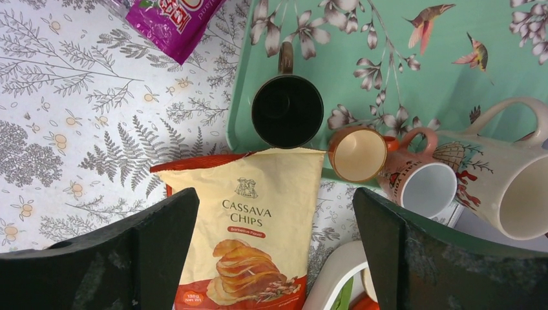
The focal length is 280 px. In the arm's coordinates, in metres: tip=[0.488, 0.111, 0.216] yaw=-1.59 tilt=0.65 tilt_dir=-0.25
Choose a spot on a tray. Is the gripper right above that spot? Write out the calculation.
Tray: at (413, 84)
Where the gripper would land: (248, 134)
Gap right in the image ≈ 0.211 m
Gap up in the image ≈ 0.058 m
Image right, in the arm's axes = (cos(yaw), sin(yaw)) = (cos(-1.59), sin(-1.59)) = (-0.019, -1.000)
Image up, in the arm's axes = (-sin(yaw), cos(yaw)) = (1.000, -0.019)
Move = gap right × image right + gap up × image up = 0.211 × (-0.019, -1.000) + 0.058 × (1.000, -0.019) = (0.054, -0.212) m
New position = tip + move = (0.488, 0.111) + (0.054, -0.212) = (0.542, -0.101) m
Distance to move = √(0.054² + (-0.212)²) = 0.219 m
Lined up (within 0.02 m)? 0.219 ≥ 0.02, so no
